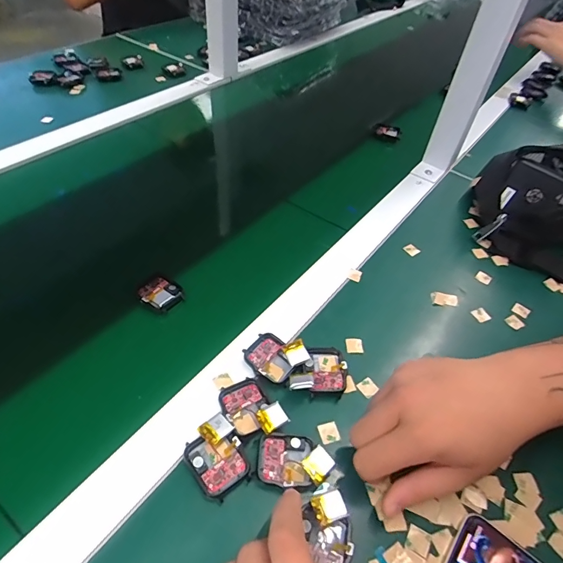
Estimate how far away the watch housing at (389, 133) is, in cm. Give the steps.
Edge pixels: (374, 130), (400, 135)
Actual span ≈ 4.4 cm
Apparent span = √((400 - 374)² + (135 - 130)²) = 26 px
Focal length ≈ 400 px
Distance from the camera = focal length · actual span / apparent span = 400 · 4.4 / 26 = 67.7 cm
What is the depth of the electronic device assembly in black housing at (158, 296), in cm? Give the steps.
Edge pixels: (144, 305), (176, 282)
Actual span ≈ 3.9 cm
Apparent span = √((176 - 144)² + (305 - 282)²) = 39 px
Distance from the camera = focal length · actual span / apparent span = 400 · 3.9 / 39 = 40.0 cm
